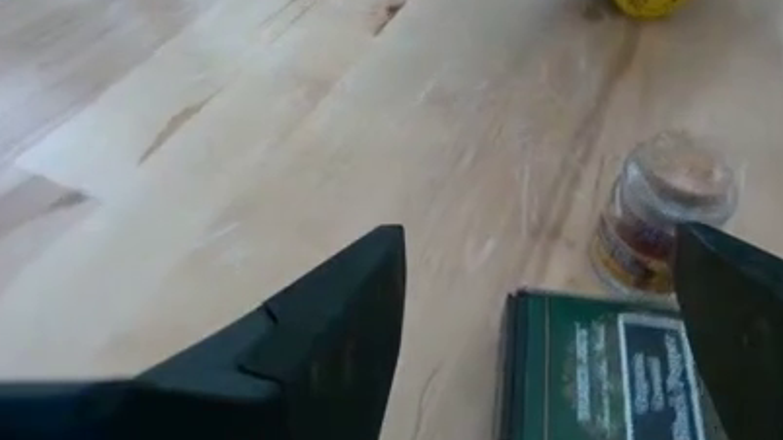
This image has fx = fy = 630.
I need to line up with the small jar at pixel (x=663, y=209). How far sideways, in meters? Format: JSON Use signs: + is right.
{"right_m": 0.049}
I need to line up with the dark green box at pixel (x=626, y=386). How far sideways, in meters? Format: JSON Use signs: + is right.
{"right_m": 0.030}
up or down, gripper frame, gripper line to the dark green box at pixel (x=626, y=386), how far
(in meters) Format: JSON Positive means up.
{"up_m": -0.069}
